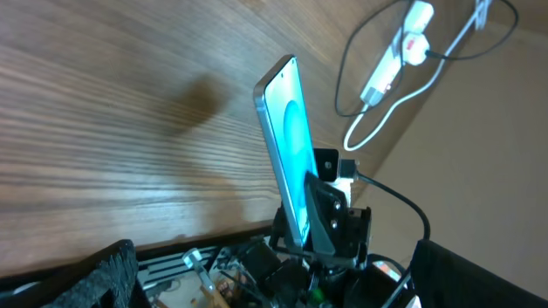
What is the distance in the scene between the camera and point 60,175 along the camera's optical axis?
26.6 cm

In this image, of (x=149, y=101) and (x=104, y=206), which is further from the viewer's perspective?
(x=104, y=206)

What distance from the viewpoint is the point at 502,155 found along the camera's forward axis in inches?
29.81

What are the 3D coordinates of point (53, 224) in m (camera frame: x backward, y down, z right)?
(-0.289, 0.072, -0.226)

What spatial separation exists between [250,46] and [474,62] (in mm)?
804

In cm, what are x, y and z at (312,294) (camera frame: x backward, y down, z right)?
(-35.8, 17.9, 4.9)

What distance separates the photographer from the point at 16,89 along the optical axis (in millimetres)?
210

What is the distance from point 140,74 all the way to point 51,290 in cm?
24.0

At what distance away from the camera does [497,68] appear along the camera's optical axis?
31.03 inches

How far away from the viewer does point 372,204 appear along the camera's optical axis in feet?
3.13

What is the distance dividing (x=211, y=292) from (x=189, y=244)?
0.11m

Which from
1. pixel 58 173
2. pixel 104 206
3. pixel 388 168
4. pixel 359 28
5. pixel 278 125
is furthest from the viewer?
pixel 388 168

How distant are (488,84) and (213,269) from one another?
0.88m

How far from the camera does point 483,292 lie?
64 millimetres

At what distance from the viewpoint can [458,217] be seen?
803 mm

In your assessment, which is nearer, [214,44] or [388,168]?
[214,44]

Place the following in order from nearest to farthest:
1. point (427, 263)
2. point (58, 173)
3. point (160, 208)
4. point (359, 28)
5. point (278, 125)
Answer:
1. point (427, 263)
2. point (278, 125)
3. point (58, 173)
4. point (160, 208)
5. point (359, 28)

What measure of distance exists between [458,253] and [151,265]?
0.82m

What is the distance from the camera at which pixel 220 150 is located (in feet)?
1.29

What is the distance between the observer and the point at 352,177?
33.0cm

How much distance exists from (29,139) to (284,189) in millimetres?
215

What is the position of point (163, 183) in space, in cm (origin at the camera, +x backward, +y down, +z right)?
(-35.7, 3.7, -13.9)

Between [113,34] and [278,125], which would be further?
[113,34]
